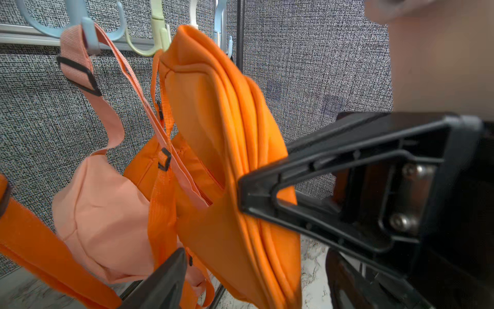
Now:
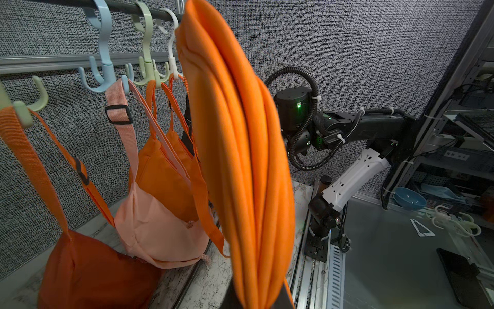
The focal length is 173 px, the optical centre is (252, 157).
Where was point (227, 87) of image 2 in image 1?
moved
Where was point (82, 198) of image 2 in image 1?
hidden
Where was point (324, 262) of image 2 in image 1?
out of view
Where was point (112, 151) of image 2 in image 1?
[124, 151]
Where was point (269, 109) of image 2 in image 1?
moved
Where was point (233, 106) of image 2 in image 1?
moved
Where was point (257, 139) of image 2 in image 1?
moved
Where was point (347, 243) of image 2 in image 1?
out of view
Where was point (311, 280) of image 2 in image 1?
out of view
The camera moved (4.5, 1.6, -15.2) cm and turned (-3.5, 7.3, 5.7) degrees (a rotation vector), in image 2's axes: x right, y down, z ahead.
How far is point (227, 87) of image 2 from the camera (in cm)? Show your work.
Match in image 1: it moved, so can't triangulate
Depth ≈ 6.3 cm
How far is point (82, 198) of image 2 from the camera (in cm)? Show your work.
Match in image 1: hidden, so can't triangulate
Depth ≈ 60.6 cm
